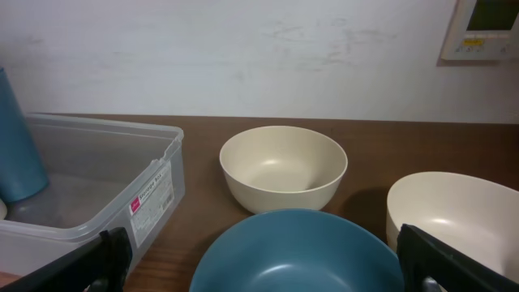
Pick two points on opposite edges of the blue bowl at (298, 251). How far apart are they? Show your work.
Actual size ~ 15.2 cm
Edge pixels: (208, 250), (390, 250)
Apparent size = 390 - 208 = 182 px
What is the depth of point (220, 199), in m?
0.377
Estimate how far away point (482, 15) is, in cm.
50.2
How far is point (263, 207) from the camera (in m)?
0.306
